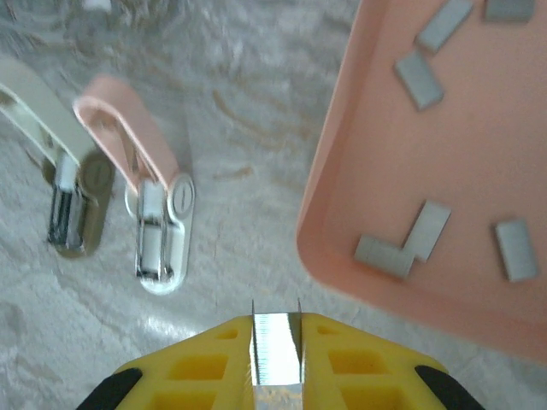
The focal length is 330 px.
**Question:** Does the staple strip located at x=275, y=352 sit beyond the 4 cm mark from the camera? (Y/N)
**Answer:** Y

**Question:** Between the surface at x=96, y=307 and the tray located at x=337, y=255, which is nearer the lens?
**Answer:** the tray located at x=337, y=255

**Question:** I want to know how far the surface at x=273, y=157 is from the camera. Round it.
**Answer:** 18 cm

